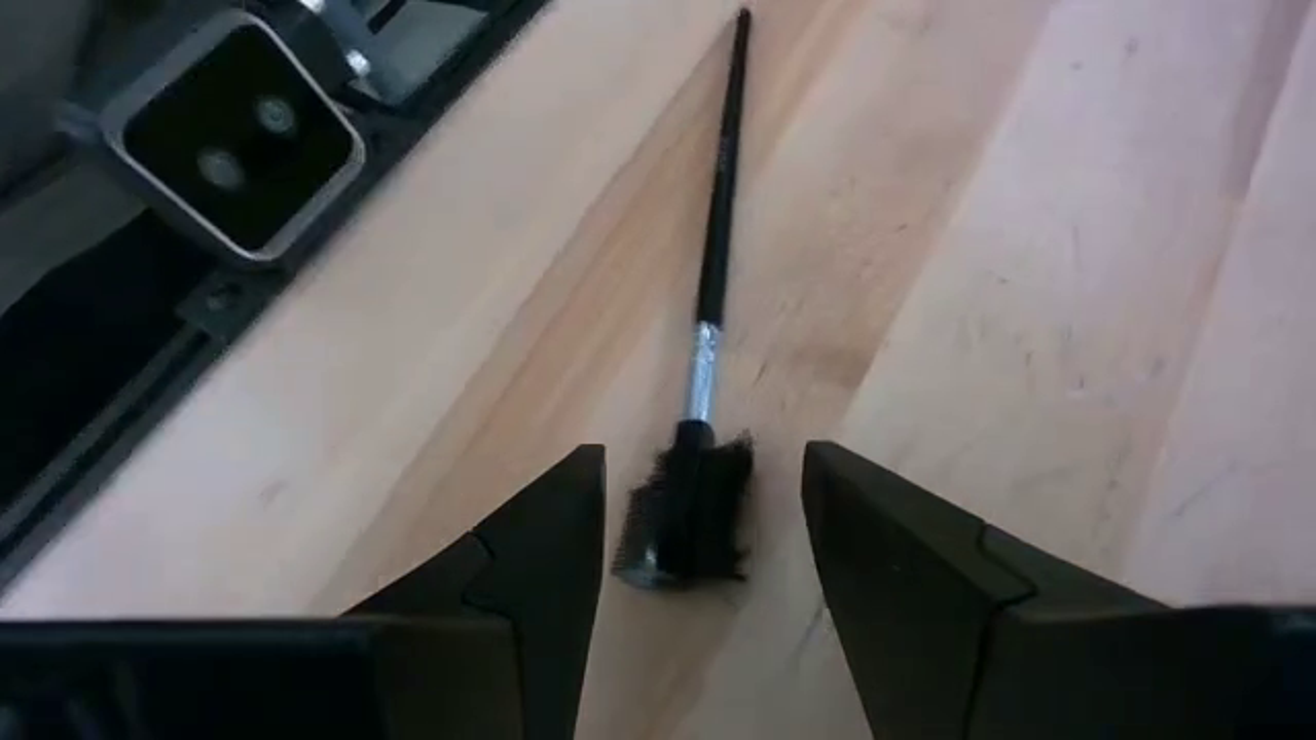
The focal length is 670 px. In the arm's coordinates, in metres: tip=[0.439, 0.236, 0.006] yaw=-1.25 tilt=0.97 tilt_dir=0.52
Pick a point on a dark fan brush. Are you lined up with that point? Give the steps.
Dark fan brush: pixel (679, 551)
Spot straight below the gripper: (729, 493)
Error right in the image ≈ -0.009 m
Error up in the image ≈ -0.009 m
Image right, in the arm's axes = (cos(yaw), sin(yaw)) = (cos(-1.25), sin(-1.25)) = (0.315, -0.949)
Image up, in the arm's axes = (-sin(yaw), cos(yaw)) = (0.949, 0.315)
Move = error right × image right + error up × image up = -0.009 × (0.315, -0.949) + (-0.009) × (0.949, 0.315) = (-0.011, 0.006) m
New position = tip + move = (0.439, 0.236) + (-0.011, 0.006) = (0.428, 0.242) m
Length of the move = √((-0.011)² + 0.006²) = 0.013 m
Lined up (within 0.02 m)? 0.013 < 0.02, so yes
